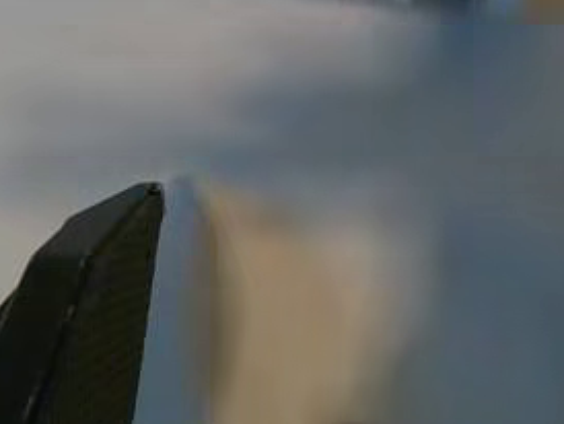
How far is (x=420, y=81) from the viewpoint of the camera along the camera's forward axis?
0.393 ft

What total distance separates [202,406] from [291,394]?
1.2 cm

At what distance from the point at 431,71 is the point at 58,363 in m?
0.069

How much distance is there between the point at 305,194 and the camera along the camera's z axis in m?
0.121

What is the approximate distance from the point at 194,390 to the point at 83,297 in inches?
1.59

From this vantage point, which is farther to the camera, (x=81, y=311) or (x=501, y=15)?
(x=501, y=15)

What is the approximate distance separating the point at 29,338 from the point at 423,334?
55 millimetres

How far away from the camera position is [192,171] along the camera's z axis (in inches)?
4.89

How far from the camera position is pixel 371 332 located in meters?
0.116

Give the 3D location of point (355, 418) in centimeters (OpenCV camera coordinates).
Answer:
(1.0, 2.7, 11.4)

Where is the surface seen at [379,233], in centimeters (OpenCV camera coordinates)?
(1.4, 0.3, 11.8)

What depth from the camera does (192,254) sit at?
0.123 meters

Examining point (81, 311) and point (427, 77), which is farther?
point (427, 77)

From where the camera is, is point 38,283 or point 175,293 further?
point 175,293

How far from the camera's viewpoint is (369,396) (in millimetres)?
115

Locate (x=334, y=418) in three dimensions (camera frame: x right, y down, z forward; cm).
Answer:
(0.7, 2.7, 11.5)

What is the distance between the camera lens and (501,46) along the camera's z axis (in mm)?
118

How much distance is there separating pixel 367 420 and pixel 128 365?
36 mm

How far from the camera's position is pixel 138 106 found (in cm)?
12.7

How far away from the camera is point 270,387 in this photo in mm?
117
